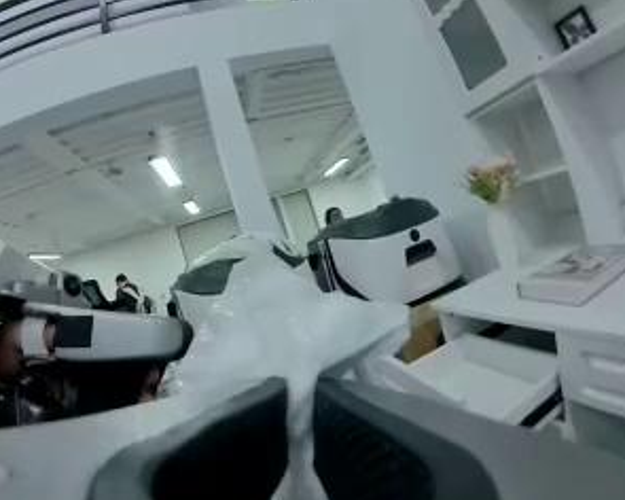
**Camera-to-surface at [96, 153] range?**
2.81 m.

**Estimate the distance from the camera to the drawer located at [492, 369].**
0.80 m.

